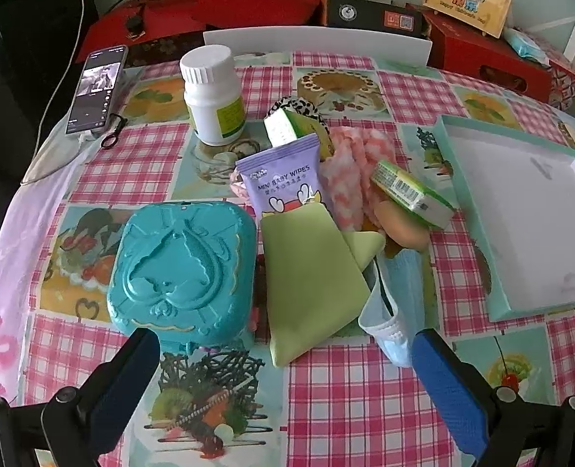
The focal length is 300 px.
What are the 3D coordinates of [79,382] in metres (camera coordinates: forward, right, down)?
(0.180, -0.172, 0.121)

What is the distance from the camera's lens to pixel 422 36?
0.417 m

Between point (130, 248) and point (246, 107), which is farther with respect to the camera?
point (246, 107)

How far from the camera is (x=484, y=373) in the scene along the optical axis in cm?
18.0

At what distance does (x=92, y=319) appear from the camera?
8.16 inches

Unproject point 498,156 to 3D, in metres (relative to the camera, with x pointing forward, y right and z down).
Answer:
(0.298, 0.266, -0.101)

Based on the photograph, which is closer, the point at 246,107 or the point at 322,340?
the point at 322,340

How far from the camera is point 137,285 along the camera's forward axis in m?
0.136

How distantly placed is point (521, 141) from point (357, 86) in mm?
242

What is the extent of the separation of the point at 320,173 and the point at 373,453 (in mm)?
197

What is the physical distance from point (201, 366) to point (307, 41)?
49.5cm

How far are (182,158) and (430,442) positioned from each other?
345 mm

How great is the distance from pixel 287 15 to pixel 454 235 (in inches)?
16.78

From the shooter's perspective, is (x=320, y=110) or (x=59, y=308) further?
(x=320, y=110)

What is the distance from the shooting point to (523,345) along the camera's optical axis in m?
0.186

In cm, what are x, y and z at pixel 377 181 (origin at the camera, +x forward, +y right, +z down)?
(23.7, 7.4, -4.3)

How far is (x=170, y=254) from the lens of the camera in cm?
14.4

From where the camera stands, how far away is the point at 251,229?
0.160 meters

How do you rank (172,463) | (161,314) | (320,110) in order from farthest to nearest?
(320,110)
(172,463)
(161,314)

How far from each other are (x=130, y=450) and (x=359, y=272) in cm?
21.2

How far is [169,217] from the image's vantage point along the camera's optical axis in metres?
0.159

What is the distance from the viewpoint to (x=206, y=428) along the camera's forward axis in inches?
6.66

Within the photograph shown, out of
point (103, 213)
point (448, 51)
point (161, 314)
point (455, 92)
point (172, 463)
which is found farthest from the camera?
point (448, 51)
